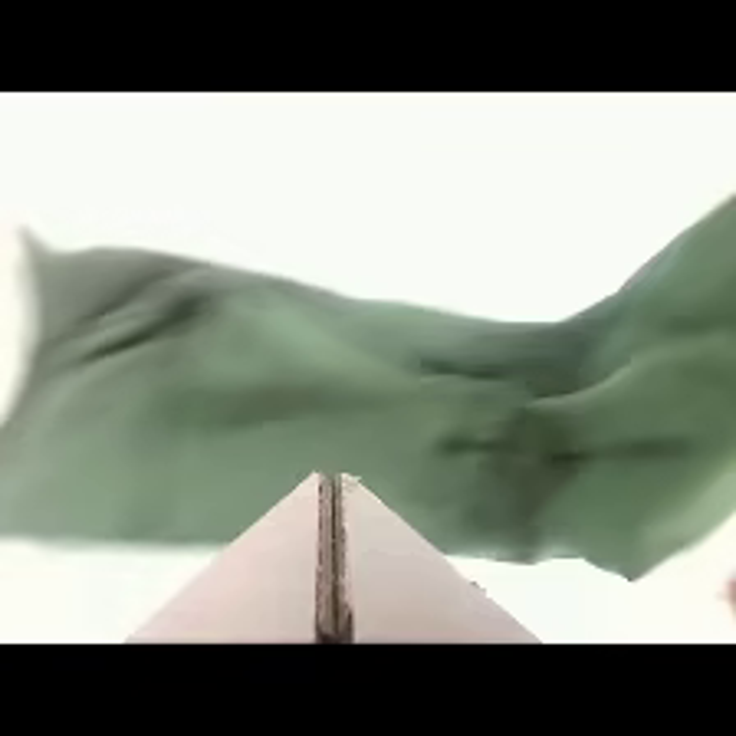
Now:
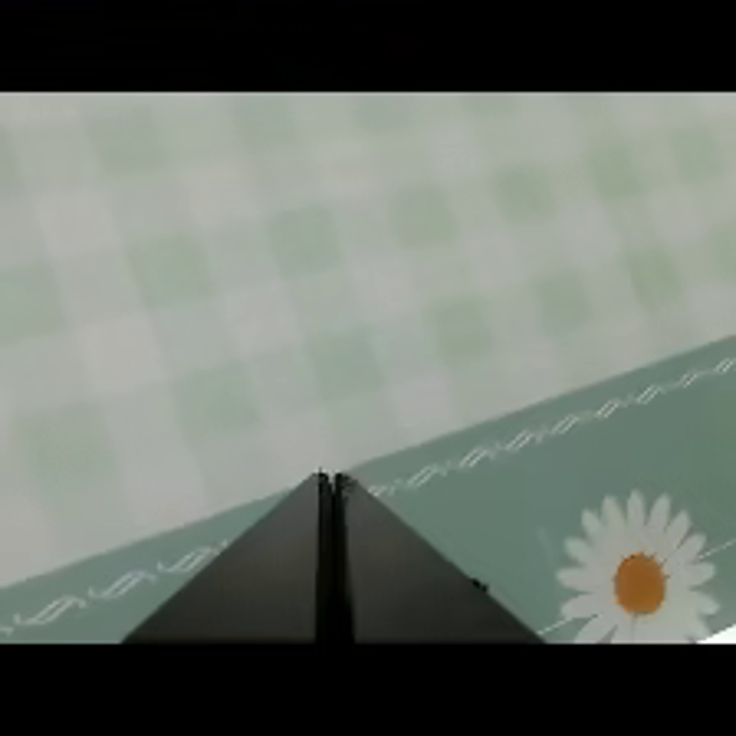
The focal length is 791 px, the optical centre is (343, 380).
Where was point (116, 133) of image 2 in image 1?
out of view
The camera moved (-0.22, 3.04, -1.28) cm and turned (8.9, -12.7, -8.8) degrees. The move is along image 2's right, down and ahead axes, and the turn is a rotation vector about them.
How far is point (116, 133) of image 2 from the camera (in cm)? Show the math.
Match in image 1: out of view, so can't triangulate
Estimated depth ≈ 42.1 cm
